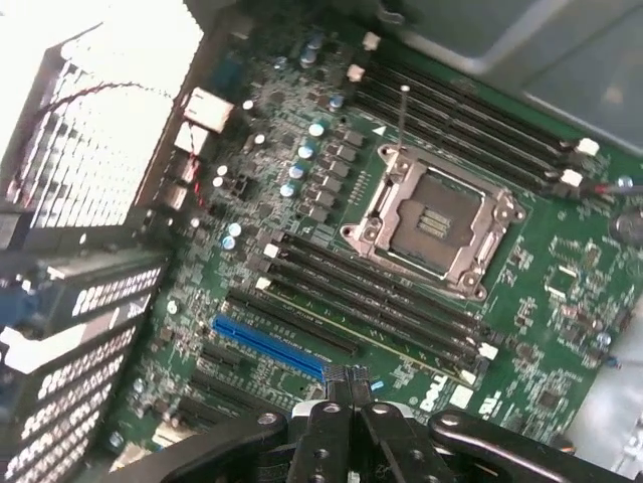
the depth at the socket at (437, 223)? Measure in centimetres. Depth: 25.3 cm.
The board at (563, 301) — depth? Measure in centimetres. It's roughly 25.7 cm from the lens.
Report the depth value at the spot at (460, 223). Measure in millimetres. Roughly 250 mm from the viewpoint.
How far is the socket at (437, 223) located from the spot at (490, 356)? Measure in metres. approx 0.088 m
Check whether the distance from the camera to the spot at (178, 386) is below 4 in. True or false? false
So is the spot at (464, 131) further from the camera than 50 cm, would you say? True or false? false
